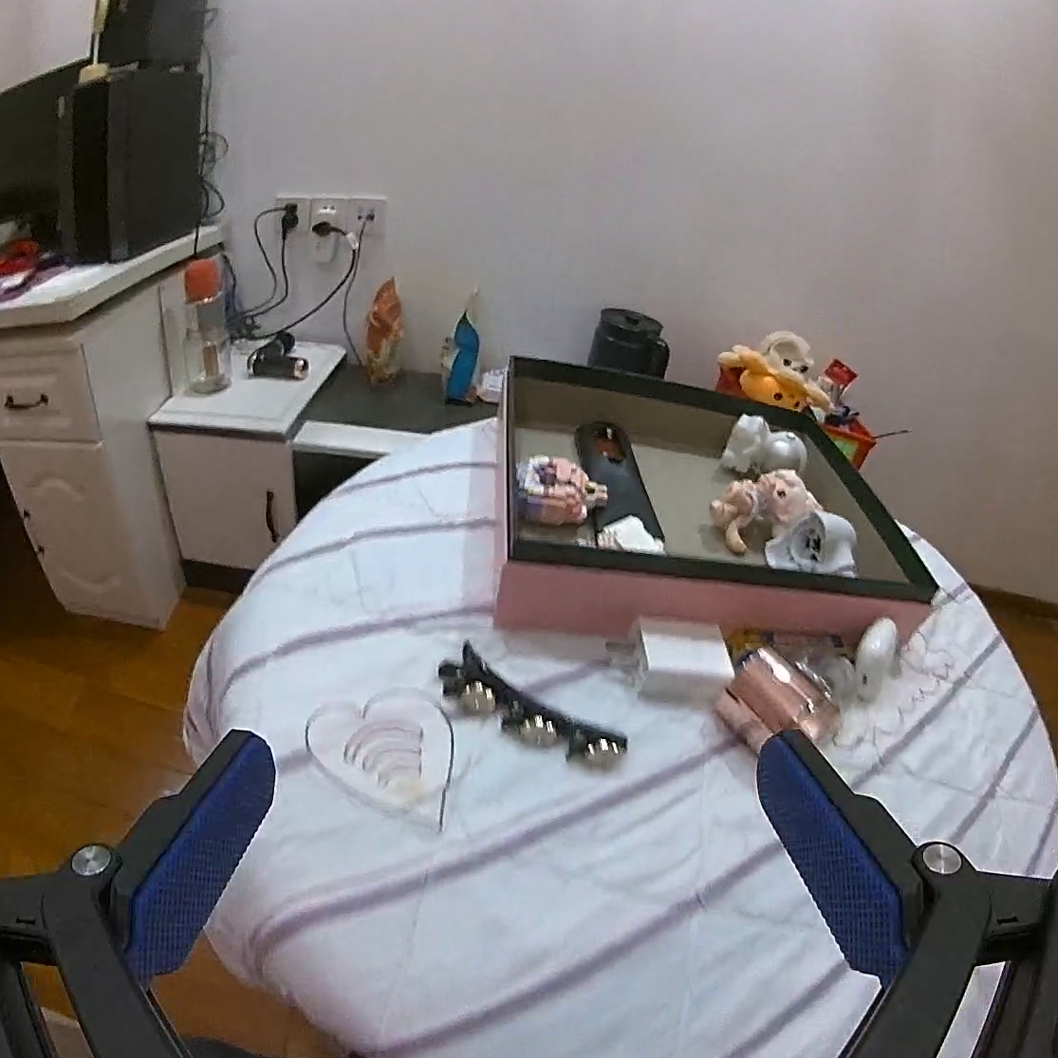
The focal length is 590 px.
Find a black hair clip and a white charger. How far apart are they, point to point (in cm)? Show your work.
Black hair clip: pixel (469, 680), depth ≈ 26.6 cm
White charger: pixel (679, 659), depth ≈ 27.9 cm
Offset across the image ≈ 10.3 cm
Depth offset = 27.9 - 26.6 = 1.3 cm
Total distance = sqrt(offset across the image^2 + depth offset^2) = sqrt(10.3^2 + 1.3^2) = 10.4 cm
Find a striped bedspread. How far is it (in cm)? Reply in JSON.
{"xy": [601, 972], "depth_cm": 17.7}
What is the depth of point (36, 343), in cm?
63.9
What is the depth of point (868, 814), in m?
0.073
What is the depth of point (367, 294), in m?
1.140
